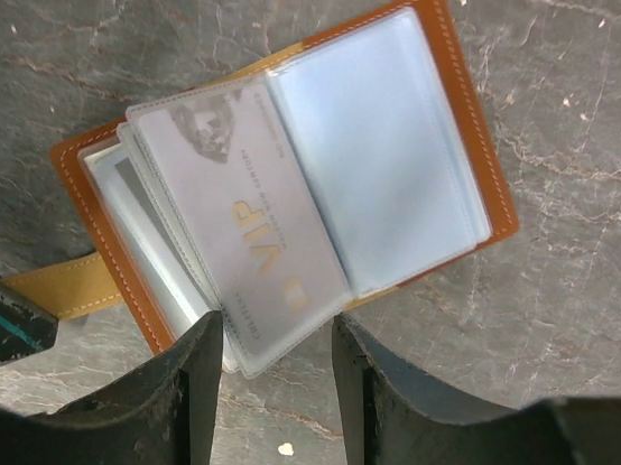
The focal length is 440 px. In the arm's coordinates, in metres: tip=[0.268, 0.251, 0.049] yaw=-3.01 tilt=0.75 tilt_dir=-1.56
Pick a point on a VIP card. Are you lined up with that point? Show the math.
VIP card: at (234, 213)
Going straight down, the gripper lands at: (274, 317)
Offset right in the image ~ -0.013 m
Offset up in the image ~ 0.036 m
Image right, in the arm's axes = (cos(yaw), sin(yaw)) = (cos(-3.01), sin(-3.01)) = (-0.991, -0.131)
Image up, in the arm's axes = (-sin(yaw), cos(yaw)) = (0.131, -0.991)
Move = offset right * image right + offset up * image up = -0.013 * (-0.991, -0.131) + 0.036 * (0.131, -0.991) = (0.018, -0.034) m
Goal = tip + move = (0.268, 0.251) + (0.018, -0.034) = (0.286, 0.217) m
Length of the move = sqrt(0.018**2 + (-0.034)**2) = 0.038 m
Lined up (within 0.02 m)? 0.038 >= 0.02, so no
